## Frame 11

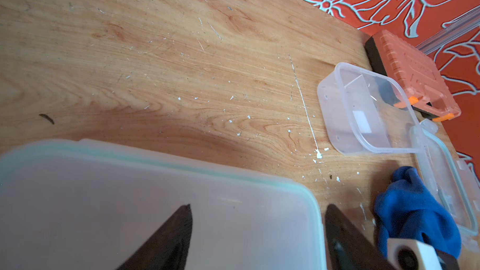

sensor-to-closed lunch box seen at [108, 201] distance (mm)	141
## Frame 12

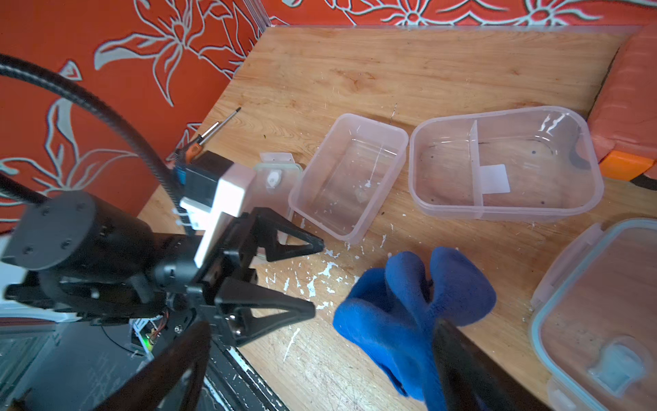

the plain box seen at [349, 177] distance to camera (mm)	444
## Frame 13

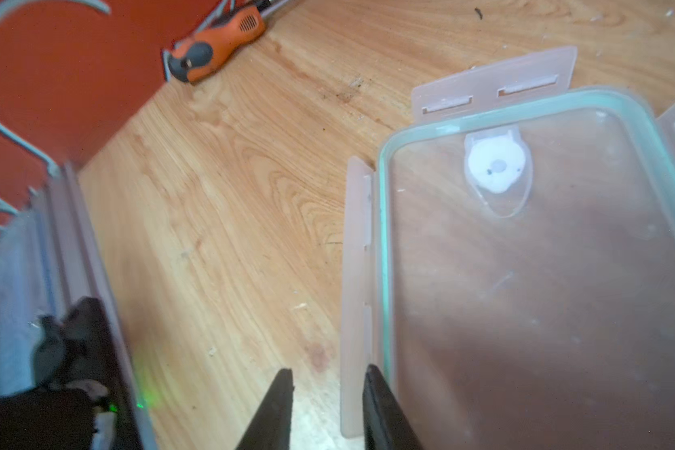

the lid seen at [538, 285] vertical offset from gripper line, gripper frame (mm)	3 up
